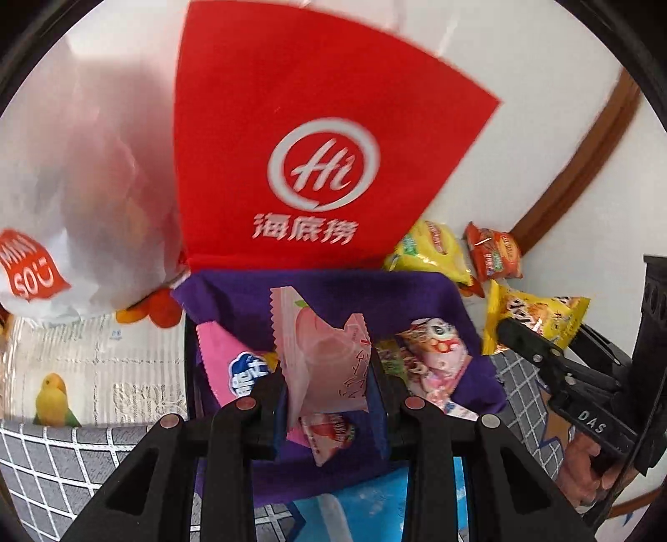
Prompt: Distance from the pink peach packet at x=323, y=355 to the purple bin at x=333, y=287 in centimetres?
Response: The straight-line distance between the purple bin at x=333, y=287 and the pink peach packet at x=323, y=355 is 17.9cm.

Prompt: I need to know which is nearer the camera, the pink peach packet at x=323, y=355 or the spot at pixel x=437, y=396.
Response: For the pink peach packet at x=323, y=355 versus the spot at pixel x=437, y=396, closer to the camera is the pink peach packet at x=323, y=355.

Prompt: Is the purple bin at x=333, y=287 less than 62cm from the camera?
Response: Yes

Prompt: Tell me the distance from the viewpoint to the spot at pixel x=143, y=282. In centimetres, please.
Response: The range from the camera to the spot at pixel x=143, y=282 is 20.7cm.

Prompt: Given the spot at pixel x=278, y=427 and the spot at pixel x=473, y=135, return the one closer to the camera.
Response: Measured from the camera, the closer of the spot at pixel x=278, y=427 and the spot at pixel x=473, y=135 is the spot at pixel x=278, y=427.

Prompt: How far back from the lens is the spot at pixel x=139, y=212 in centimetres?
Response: The spot at pixel x=139, y=212 has a depth from the camera of 17.1cm.

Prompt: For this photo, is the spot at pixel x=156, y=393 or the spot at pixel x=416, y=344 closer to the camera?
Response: The spot at pixel x=156, y=393 and the spot at pixel x=416, y=344 differ in depth, and the closer of them is the spot at pixel x=156, y=393.

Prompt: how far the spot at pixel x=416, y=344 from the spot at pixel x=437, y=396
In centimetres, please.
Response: In the real scene, the spot at pixel x=416, y=344 and the spot at pixel x=437, y=396 are separated by 6.0cm, point to point.

